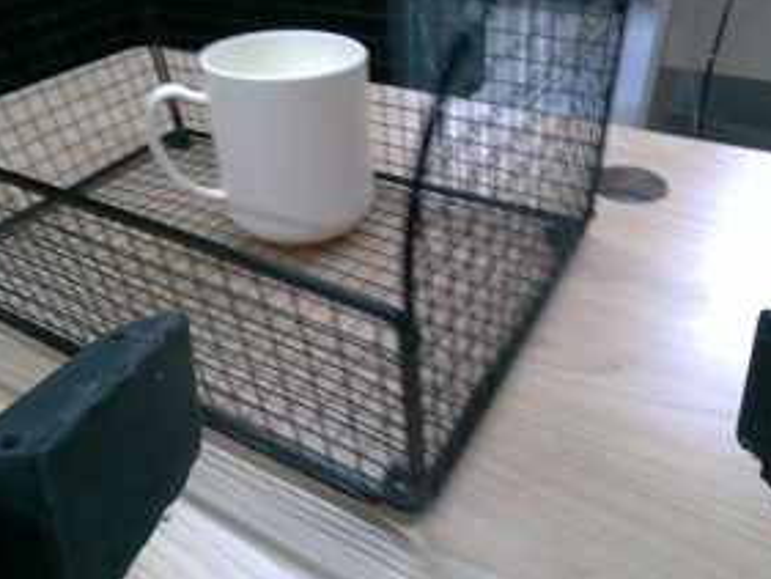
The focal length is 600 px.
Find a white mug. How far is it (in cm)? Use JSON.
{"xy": [283, 97], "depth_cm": 26.9}
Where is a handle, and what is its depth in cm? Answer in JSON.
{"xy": [165, 91], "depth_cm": 28.3}
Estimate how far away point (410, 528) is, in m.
0.206
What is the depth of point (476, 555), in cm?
19.8
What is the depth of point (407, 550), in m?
0.201
